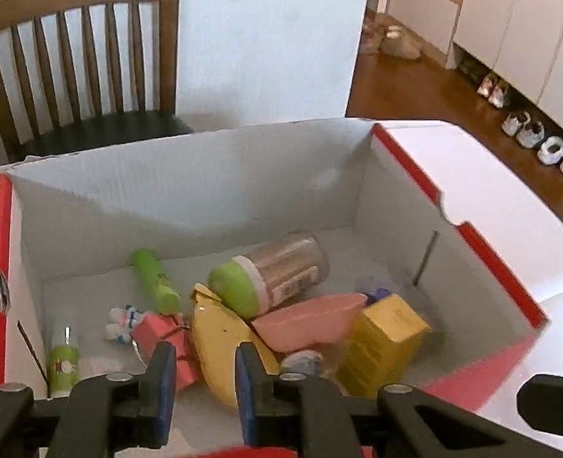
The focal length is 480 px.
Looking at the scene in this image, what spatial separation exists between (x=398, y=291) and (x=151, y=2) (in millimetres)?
878

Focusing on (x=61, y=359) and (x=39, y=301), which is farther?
(x=39, y=301)

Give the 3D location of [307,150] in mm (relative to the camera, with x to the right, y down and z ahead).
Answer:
(20, -60, 367)

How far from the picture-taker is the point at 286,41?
3.919 feet

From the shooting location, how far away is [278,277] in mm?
327

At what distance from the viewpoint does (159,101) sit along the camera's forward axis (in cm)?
112.0

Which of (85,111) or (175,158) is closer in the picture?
(175,158)

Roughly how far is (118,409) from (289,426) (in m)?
0.038

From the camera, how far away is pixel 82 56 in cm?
98.5

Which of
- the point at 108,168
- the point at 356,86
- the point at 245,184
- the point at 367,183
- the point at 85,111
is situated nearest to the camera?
the point at 108,168

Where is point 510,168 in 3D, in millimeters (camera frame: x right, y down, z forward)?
(1014, -263, 1954)

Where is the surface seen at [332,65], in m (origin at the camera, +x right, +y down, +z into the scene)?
(0.153, -0.455, 1.308)

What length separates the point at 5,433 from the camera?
0.229ft

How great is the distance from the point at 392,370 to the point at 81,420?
23.0 centimetres

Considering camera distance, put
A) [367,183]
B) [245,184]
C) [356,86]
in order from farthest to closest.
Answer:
1. [356,86]
2. [367,183]
3. [245,184]

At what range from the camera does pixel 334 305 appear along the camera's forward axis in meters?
0.305

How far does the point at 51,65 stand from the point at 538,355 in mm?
1049

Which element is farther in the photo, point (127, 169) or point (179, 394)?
point (127, 169)

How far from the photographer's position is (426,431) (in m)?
0.080

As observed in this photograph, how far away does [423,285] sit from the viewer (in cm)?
34.4

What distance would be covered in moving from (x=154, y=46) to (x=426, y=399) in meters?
1.088

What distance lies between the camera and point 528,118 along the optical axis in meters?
2.068

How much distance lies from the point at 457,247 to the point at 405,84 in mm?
2234
